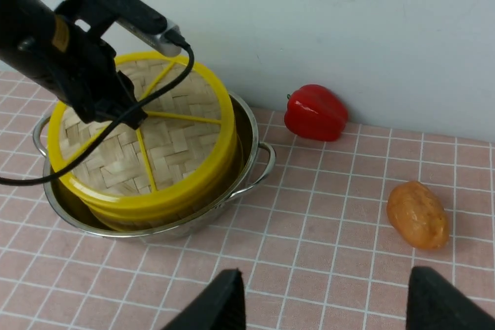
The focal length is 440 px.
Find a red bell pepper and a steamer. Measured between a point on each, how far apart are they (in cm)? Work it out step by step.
Red bell pepper: at (315, 113), depth ≈ 63.9 cm
Steamer: at (148, 213), depth ≈ 52.9 cm
Gap across the image ≈ 24.1 cm
Depth gap = 63.9 − 52.9 = 11.0 cm
Distance = √(gap across the image² + depth gap²) = √(24.1² + 11.0²) = 26.5 cm
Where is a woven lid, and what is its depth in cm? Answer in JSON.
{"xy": [153, 147], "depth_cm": 55.9}
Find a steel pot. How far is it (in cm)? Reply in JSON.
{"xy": [245, 127], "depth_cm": 62.2}
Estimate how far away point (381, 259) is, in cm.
55.6
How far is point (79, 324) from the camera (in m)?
0.529
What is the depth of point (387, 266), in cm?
55.0
